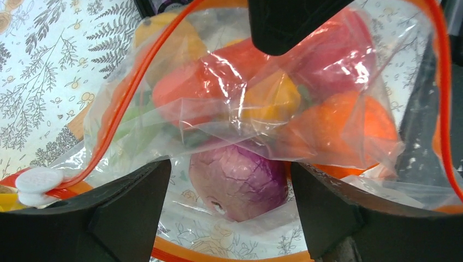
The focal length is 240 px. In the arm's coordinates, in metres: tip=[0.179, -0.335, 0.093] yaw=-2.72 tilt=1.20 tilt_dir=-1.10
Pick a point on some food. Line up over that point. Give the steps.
Food: pixel (238, 179)
Spot straight below the gripper: (229, 163)
Offset right in the picture ≈ 0.007 m
Offset up in the picture ≈ -0.012 m
Picture right, in the arm's axes = (cos(yaw), sin(yaw)) = (cos(-2.72), sin(-2.72)) = (-0.912, -0.409)
Picture up, in the arm's axes = (-sin(yaw), cos(yaw)) = (0.409, -0.912)
Move = offset right × picture right + offset up × picture up = 0.007 × (-0.912, -0.409) + (-0.012) × (0.409, -0.912) = (-0.011, 0.008) m
Goal = tip + move = (0.179, -0.335) + (-0.011, 0.008) = (0.168, -0.327) m
Distance to move = √((-0.011)² + 0.008²) = 0.014 m
Lined up before the move (within 0.02 m)? 0.014 < 0.02, so yes
